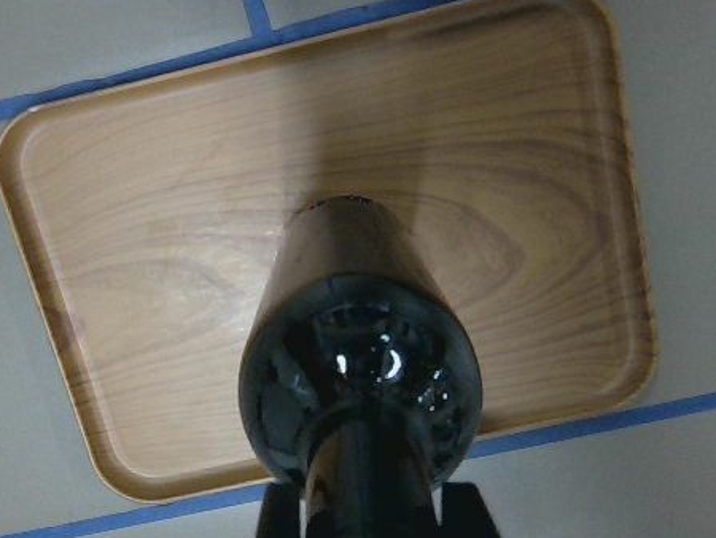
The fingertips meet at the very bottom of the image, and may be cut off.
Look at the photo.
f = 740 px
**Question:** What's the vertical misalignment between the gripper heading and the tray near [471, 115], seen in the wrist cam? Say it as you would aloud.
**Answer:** Eleven centimetres up.

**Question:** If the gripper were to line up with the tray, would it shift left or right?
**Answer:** Right.

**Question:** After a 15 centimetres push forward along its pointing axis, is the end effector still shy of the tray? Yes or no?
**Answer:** Yes.

